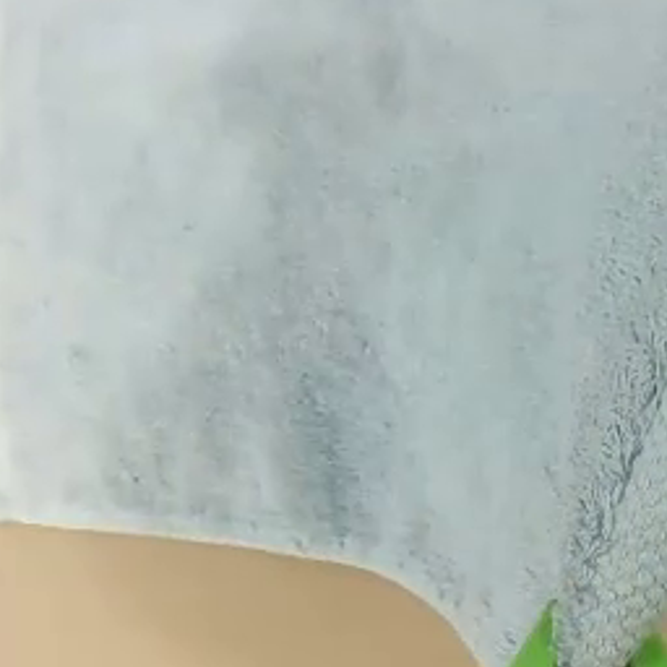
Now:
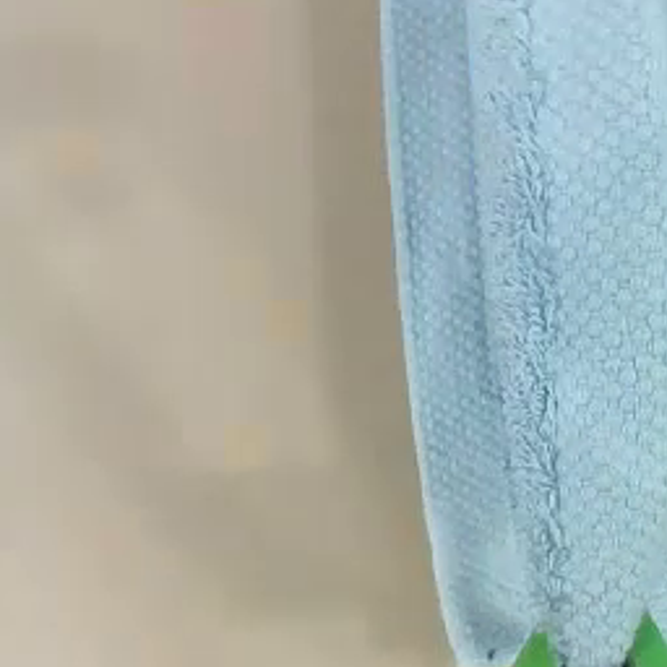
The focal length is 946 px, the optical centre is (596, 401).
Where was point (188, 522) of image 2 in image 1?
out of view
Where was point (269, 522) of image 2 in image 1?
out of view
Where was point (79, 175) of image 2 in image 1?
out of view
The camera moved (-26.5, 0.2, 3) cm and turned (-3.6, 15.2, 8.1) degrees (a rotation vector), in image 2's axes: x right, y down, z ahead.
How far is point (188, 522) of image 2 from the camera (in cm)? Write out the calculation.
Match in image 1: out of view, so can't triangulate
Estimated depth ~ 19.2 cm
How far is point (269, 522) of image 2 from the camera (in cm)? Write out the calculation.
Match in image 1: out of view, so can't triangulate
Estimated depth ~ 19.4 cm
